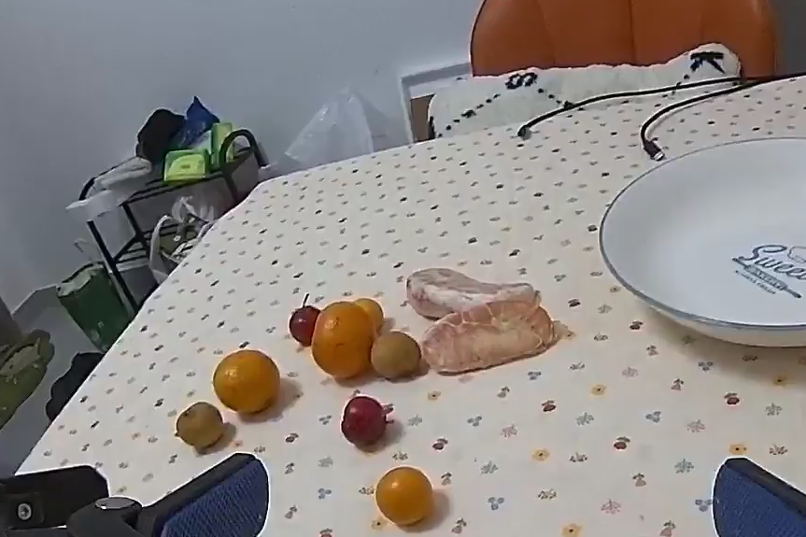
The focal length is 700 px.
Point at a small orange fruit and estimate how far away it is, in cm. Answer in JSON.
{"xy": [402, 493], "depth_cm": 28.9}
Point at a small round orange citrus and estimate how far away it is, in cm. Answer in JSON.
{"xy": [345, 329], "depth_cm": 38.5}
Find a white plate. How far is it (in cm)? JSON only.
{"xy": [775, 240], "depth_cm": 39.6}
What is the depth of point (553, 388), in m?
0.350
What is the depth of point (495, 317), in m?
0.382
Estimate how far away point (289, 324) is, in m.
0.441
